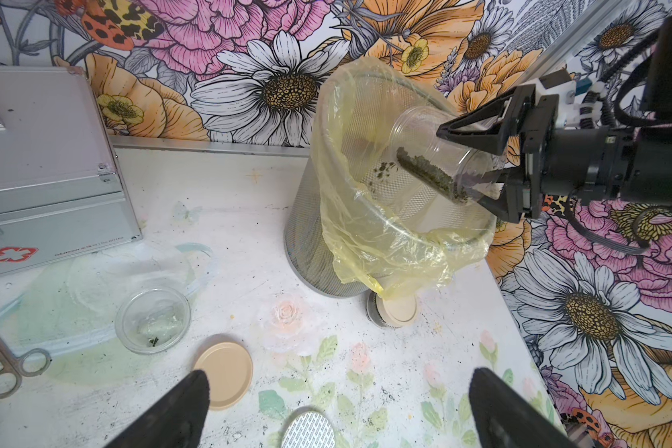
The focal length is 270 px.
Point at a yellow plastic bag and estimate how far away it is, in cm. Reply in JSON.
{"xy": [374, 209], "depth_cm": 25.9}
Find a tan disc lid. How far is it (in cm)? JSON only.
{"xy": [224, 362], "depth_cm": 38.4}
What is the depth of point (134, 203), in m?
0.440
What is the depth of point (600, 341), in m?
0.599
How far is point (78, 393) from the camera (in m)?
0.322
